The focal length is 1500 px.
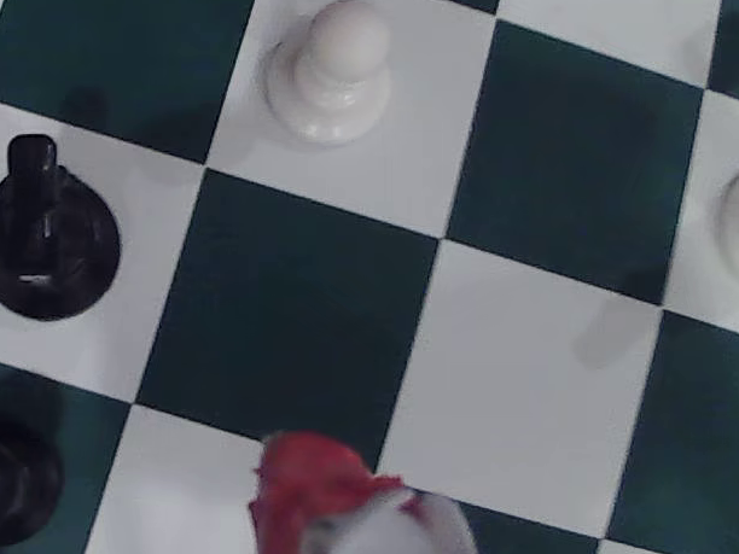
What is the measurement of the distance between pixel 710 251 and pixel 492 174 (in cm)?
3.9

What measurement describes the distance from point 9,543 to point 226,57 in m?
0.08

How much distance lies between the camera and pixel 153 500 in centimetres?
21.7

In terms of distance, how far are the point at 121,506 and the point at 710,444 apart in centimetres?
9.4

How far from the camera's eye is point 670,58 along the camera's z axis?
0.780 ft

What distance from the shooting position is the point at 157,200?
222mm

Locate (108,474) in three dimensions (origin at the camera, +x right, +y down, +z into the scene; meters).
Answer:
(-0.038, 0.029, 0.216)

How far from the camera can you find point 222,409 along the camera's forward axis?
0.722 ft

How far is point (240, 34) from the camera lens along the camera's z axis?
8.93 inches

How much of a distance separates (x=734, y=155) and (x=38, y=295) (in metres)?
0.11

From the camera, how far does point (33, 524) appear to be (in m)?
0.21

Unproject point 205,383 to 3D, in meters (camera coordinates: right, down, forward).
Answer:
(-0.024, 0.016, 0.220)

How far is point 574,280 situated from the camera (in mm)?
231

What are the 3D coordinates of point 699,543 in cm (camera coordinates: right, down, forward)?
(5.5, 4.3, 23.0)

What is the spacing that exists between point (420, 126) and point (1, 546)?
0.09 meters

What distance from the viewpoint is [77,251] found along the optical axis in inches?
8.00

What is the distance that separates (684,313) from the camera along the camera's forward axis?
0.765ft

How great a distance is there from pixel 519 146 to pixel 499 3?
2.3 centimetres
